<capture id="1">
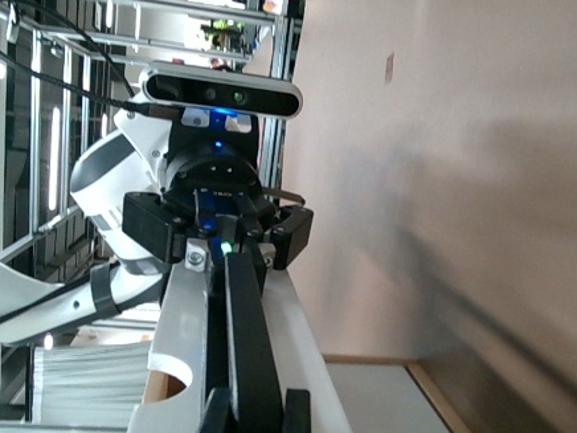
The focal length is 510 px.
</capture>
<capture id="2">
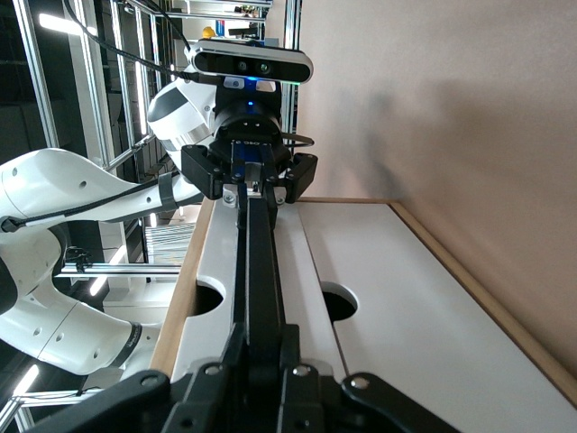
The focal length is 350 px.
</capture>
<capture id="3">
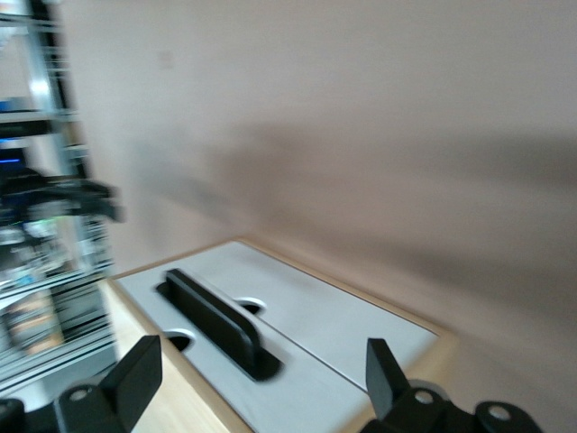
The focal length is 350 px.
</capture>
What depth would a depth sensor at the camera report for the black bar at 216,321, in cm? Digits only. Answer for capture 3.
29.3

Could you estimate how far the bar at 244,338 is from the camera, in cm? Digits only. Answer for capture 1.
16.7

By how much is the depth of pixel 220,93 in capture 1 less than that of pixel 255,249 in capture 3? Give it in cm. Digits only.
14.8

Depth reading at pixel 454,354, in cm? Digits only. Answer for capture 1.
34.6

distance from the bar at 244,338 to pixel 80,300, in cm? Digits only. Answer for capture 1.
41.5

